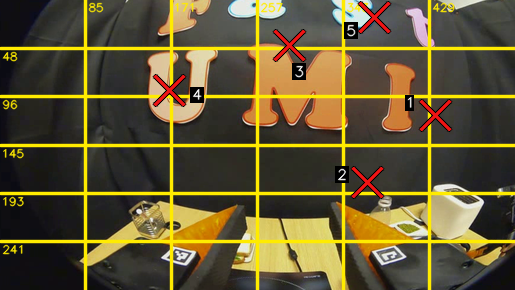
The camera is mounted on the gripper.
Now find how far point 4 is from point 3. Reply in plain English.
44.8 centimeters

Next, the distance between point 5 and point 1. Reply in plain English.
I'd say 53.9 centimeters.

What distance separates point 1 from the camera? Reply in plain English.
48.4 centimeters, roughly.

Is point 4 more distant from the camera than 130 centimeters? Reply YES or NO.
NO

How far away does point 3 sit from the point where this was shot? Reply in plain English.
Its depth is about 52.3 centimeters.

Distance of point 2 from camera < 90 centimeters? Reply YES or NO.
YES

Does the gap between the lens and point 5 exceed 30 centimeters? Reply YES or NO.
YES

